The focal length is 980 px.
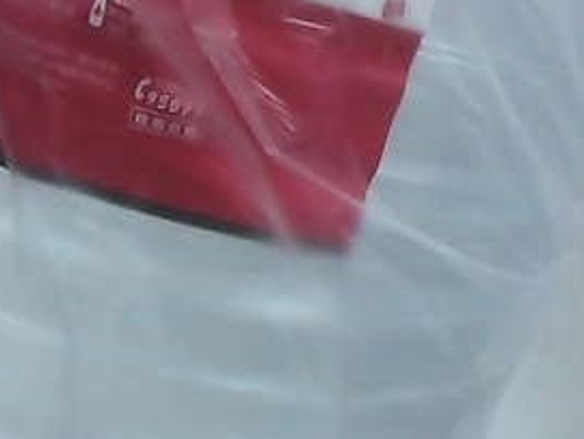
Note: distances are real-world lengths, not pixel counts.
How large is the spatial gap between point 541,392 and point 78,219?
310 mm

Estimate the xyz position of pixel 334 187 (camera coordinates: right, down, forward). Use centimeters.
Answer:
(1.0, -0.7, 22.7)

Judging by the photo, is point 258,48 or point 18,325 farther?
point 18,325

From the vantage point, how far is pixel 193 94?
0.706ft

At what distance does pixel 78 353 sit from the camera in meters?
0.243

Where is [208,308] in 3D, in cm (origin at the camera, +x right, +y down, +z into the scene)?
(-2.0, 2.1, 23.7)

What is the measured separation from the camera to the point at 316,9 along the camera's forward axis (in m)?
0.209

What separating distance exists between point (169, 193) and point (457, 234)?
7.2 cm

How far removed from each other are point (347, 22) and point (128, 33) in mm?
46

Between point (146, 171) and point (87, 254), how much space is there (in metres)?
0.027

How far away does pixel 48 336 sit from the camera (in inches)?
9.56

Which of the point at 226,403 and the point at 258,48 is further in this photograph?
the point at 226,403

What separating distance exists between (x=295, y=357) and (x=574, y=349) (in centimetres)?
25.7

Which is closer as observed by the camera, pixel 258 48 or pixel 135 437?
pixel 258 48

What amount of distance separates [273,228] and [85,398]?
0.066 metres

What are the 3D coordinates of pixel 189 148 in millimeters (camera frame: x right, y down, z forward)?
(-23, -16, 220)

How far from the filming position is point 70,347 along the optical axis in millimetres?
243

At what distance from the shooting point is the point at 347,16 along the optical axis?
211 mm

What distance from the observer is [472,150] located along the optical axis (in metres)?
0.233

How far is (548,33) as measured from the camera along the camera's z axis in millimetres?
225

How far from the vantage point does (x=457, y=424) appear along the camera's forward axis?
28.6 cm
